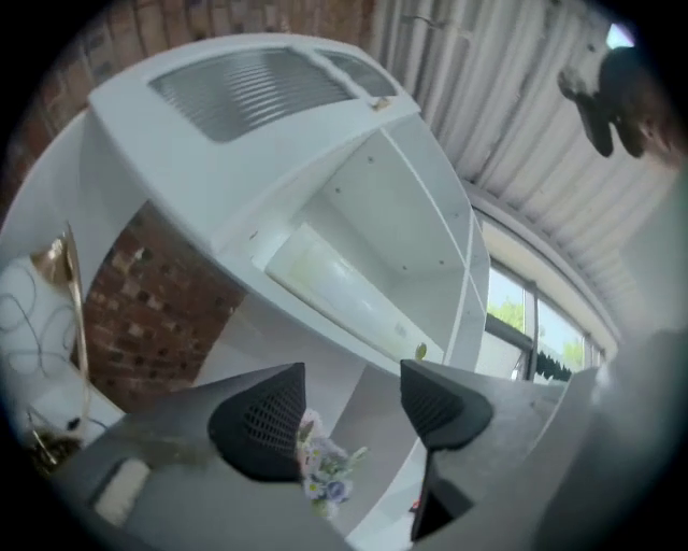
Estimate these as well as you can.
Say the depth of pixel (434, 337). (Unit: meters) 0.322 m.
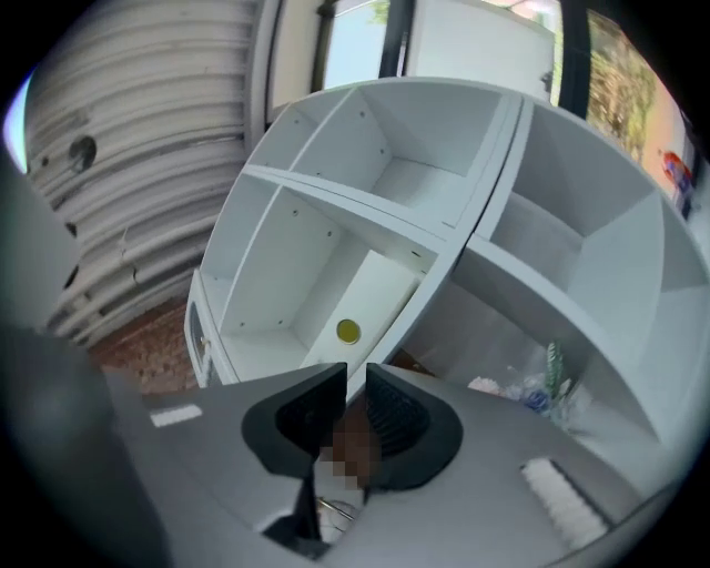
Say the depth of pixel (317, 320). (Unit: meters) 0.487 m.
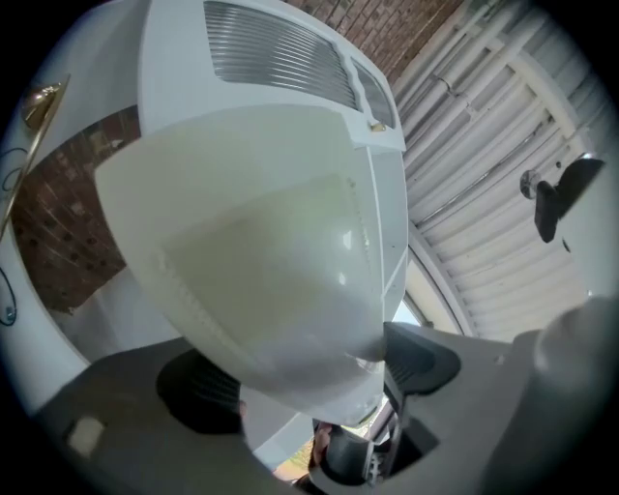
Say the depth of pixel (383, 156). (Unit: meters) 0.450 m.
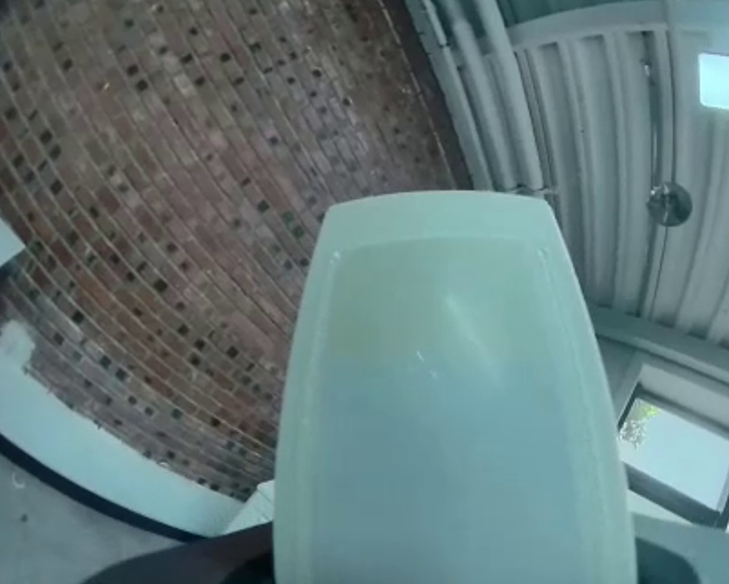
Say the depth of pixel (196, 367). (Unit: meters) 1.035 m.
